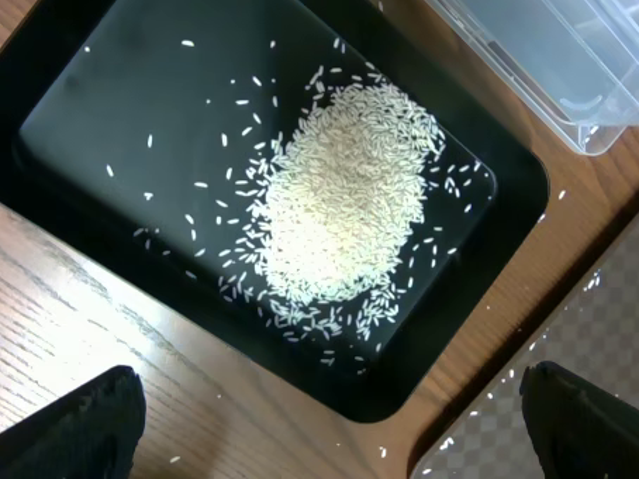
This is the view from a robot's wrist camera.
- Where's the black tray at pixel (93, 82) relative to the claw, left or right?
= left
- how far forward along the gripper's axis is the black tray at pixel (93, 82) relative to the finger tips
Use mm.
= 185
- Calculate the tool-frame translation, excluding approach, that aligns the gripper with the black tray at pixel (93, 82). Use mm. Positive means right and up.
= -128, 34
